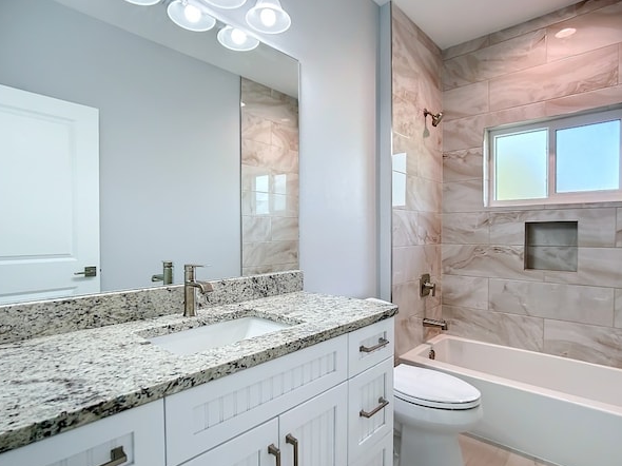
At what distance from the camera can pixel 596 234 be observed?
214 centimetres

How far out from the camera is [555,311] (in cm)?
229

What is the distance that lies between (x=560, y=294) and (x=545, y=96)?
1.32m

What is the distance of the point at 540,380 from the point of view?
2.28 metres

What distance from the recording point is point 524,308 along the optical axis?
2.41 m

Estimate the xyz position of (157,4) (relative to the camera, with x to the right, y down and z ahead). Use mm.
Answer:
(-538, -801, 1195)

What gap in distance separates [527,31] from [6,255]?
3.10 meters

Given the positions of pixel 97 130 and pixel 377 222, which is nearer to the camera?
pixel 97 130

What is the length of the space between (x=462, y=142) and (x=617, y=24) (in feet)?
3.40

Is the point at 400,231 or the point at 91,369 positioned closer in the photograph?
the point at 91,369

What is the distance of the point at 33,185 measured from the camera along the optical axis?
0.94 metres

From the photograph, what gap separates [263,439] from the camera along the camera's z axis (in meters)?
0.84

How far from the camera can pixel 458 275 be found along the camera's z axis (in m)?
2.69

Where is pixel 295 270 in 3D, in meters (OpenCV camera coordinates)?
(-0.07, 0.18, 1.65)

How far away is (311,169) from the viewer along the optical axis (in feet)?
5.67

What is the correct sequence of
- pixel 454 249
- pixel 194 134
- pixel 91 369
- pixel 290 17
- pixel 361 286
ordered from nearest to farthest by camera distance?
pixel 91 369 < pixel 194 134 < pixel 290 17 < pixel 361 286 < pixel 454 249

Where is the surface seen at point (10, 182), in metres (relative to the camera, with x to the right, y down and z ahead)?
(-0.81, -0.13, 0.91)

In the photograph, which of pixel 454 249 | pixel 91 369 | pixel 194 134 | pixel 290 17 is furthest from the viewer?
pixel 454 249

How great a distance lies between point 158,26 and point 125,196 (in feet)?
2.04

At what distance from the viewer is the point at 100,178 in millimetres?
1087

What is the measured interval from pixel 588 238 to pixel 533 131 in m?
0.84

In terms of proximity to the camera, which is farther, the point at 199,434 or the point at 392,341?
the point at 392,341

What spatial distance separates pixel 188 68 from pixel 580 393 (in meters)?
2.82
